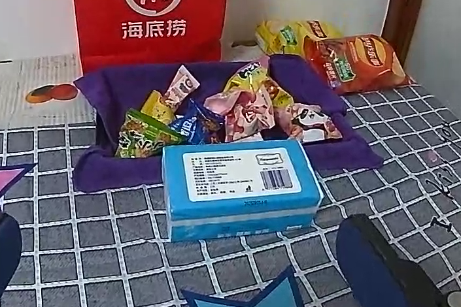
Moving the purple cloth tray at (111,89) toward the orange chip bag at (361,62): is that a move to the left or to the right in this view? right
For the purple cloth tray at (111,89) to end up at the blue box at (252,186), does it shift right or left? right
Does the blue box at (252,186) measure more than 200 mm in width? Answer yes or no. no
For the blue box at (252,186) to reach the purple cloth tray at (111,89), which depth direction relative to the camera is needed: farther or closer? farther
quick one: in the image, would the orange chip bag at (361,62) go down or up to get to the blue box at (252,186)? down
